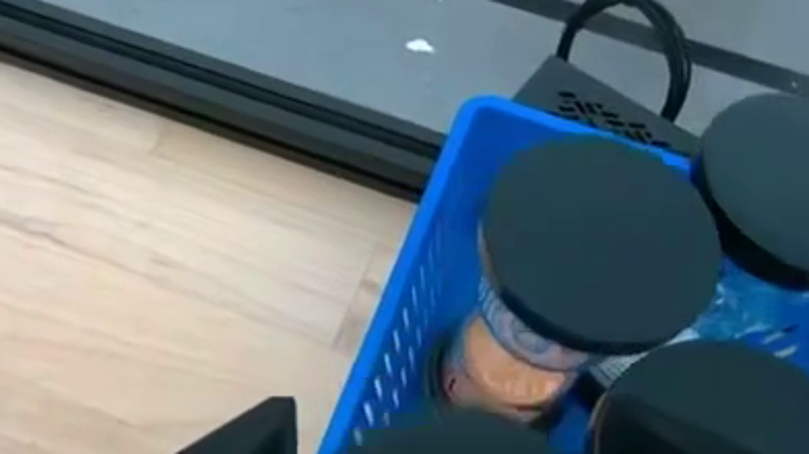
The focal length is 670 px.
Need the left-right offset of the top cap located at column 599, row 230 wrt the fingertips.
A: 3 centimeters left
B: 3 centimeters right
B
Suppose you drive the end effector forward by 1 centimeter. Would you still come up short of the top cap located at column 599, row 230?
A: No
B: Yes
B
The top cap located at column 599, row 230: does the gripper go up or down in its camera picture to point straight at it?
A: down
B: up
B
